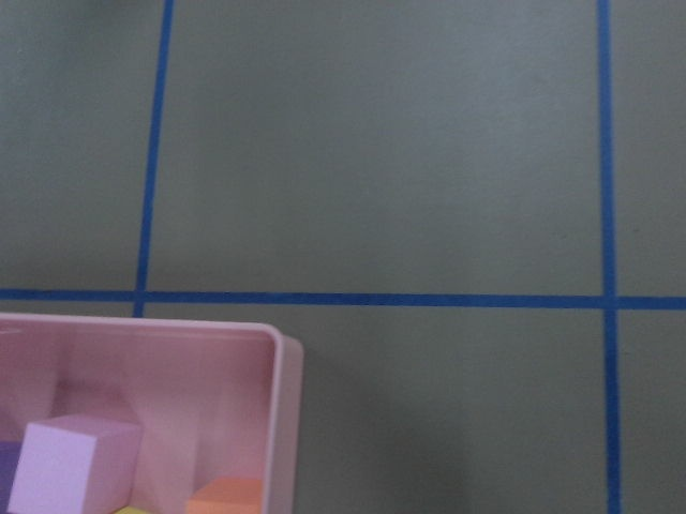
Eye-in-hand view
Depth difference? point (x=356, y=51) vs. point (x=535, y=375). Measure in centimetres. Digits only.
6.5
